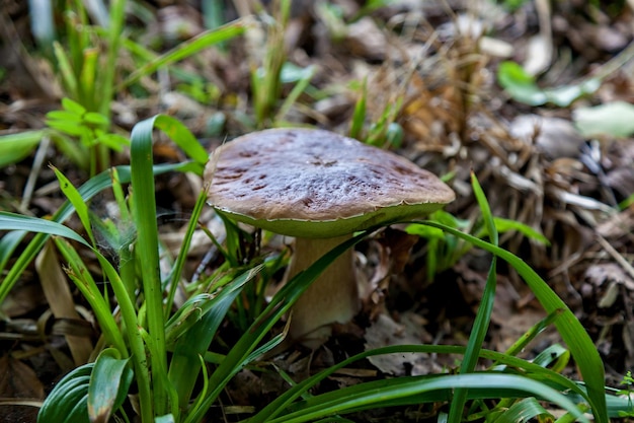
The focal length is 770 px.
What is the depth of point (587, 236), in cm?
49.9
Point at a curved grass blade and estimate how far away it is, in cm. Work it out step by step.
Location: (151, 236)
Endpoints: (157, 115), (157, 413)
Span in the image = 413 - 115 = 298 px
True span ≈ 13.1 cm
Distance from the camera = focal length × true span / span in the image = 770 × 13.1 / 298 = 33.8 cm
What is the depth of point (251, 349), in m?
0.337
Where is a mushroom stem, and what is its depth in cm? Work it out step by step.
Location: (322, 291)
Endpoints: (316, 347), (328, 238)
Span in the image = √((328 - 316)² + (347 - 238)²) = 110 px
True span ≈ 5.7 cm
Distance from the camera = focal length × true span / span in the image = 770 × 5.7 / 110 = 39.9 cm
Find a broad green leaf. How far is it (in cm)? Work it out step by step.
Location: (188, 49)
Endpoints: (120, 86), (243, 23)
Span in the image = √((243 - 120)² + (86 - 23)²) = 138 px
True span ≈ 8.7 cm
Distance from the camera = focal length × true span / span in the image = 770 × 8.7 / 138 = 48.5 cm
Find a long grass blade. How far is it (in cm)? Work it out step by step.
Location: (482, 308)
Endpoints: (458, 422), (474, 174)
Span in the image = √((474 - 458)² + (422 - 174)²) = 249 px
True span ≈ 10.5 cm
Distance from the camera = focal length × true span / span in the image = 770 × 10.5 / 249 = 32.5 cm
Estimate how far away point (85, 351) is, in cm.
38.3
